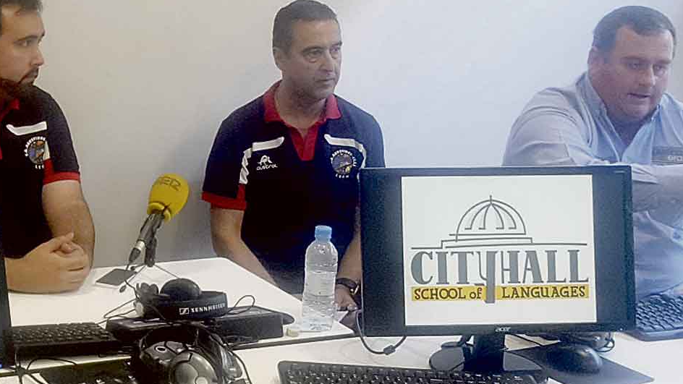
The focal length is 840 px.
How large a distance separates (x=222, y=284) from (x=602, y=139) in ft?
3.93

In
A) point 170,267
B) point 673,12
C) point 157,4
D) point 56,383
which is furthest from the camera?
point 673,12

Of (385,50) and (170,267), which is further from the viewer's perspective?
(385,50)

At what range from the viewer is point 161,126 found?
9.69 feet

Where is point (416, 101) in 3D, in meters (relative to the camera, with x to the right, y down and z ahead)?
(0.29, -0.35, 3.26)

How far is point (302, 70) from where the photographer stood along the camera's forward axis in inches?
111

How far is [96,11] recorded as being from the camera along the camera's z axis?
2.79m

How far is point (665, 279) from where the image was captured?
2.43 metres

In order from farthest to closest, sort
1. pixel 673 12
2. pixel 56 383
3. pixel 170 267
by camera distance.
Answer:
pixel 673 12
pixel 170 267
pixel 56 383

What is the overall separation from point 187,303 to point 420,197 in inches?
20.8

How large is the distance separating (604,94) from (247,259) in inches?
48.6

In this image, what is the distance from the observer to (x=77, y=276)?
2094mm

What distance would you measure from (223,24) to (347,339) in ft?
4.96

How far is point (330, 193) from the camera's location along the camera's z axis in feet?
9.46

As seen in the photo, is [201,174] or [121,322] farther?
[201,174]

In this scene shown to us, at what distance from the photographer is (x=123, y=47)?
2854 millimetres

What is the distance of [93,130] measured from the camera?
288 cm

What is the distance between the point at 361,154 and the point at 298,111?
265 mm

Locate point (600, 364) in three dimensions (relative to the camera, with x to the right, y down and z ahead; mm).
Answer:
(509, 339, 1650)

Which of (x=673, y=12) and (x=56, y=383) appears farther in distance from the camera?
(x=673, y=12)

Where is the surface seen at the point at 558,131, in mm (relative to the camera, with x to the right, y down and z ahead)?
(605, -167, 2324)

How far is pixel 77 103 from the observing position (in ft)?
9.32

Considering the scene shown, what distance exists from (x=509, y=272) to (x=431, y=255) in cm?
15
